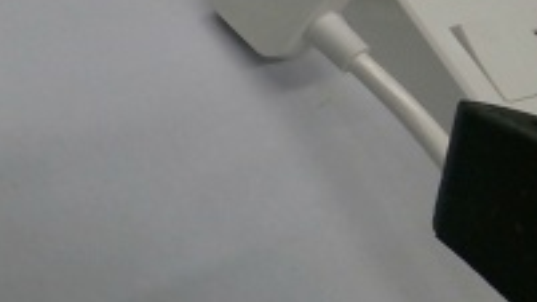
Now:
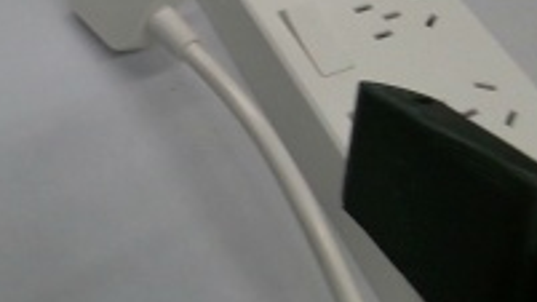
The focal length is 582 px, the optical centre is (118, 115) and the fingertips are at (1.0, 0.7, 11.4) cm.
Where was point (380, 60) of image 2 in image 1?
out of view
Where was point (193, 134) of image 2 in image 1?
[349, 156]
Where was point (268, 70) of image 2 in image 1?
[436, 91]
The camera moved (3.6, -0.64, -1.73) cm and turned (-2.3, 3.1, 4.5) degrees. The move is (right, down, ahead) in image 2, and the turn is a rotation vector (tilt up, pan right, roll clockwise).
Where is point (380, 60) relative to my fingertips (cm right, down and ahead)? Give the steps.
In image 1: out of view, so can't triangulate
Estimated depth ≈ 19.9 cm
Right of the camera = (x − centre x) × depth ÷ focal length = (380 − 118) × 19.9 ÷ 582 = 9.0 cm
Down from the camera = (y − centre y) × depth ÷ focal length = (60 − 115) × 19.9 ÷ 582 = -1.9 cm
From the fingertips = (right, down, depth) − fingertips = (9.0, -1.9, 19.9) − (1.0, 0.7, 11.4) = (8.0, -2.6, 8.5) cm
Would the fingertips close on that exact spot? no
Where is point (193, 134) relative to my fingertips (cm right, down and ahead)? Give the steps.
In image 1: (349, 156)
Lens distortion: small
Corrected for the turn = (349, 156) rotated by (2.3, -3.1, -4.5) degrees = (315, 115)
Disparity in x = 315 − 193 = 122 px
Pixels from centre = 315 − 118 = 197 px
Depth = (focal length × move right − pixels from centre × move ahead) ÷ disparity = (582 × 3.6 − 197 × (-1.73)) ÷ 122 = (2095.2 − (-340.81)) ÷ 122 = 2436.01 ÷ 122 = 20.0 cm
Right of the camera = (x − centre x) × depth ÷ focal length = (193 − 118) × 20.0 ÷ 582 = 2.6 cm
Down from the camera = (y − centre y) × depth ÷ focal length = (134 − 115) × 20.0 ÷ 582 = 0.7 cm
From the fingertips = (right, down, depth) − fingertips = (2.6, 0.7, 20.0) − (1.0, 0.7, 11.4) = (1.6, 0.0, 8.6) cm
Would the fingertips close on that exact spot? no
